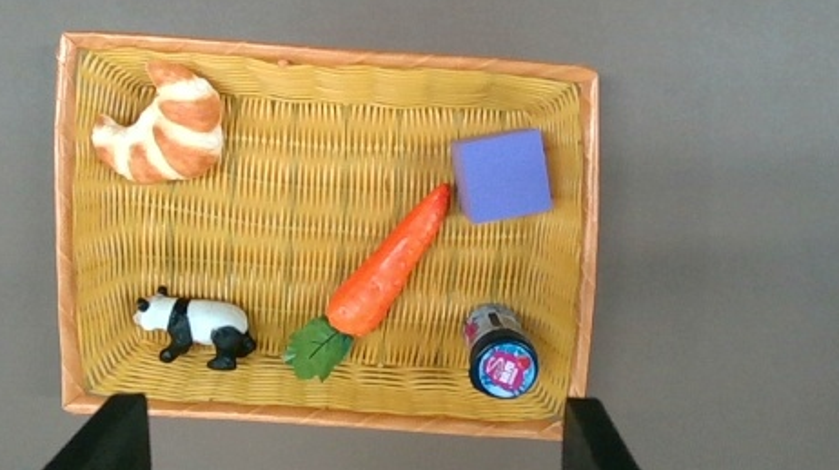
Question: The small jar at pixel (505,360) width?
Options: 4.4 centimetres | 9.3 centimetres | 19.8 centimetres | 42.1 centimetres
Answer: 4.4 centimetres

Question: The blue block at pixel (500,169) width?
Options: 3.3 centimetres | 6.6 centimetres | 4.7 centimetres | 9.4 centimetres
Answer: 6.6 centimetres

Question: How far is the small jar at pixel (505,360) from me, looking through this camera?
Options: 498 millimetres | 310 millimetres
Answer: 498 millimetres

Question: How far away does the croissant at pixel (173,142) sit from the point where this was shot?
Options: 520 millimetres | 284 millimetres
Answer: 520 millimetres

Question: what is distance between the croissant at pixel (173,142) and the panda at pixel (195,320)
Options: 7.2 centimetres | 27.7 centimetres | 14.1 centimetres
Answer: 14.1 centimetres

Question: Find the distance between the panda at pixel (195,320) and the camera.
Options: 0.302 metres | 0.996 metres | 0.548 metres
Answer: 0.548 metres

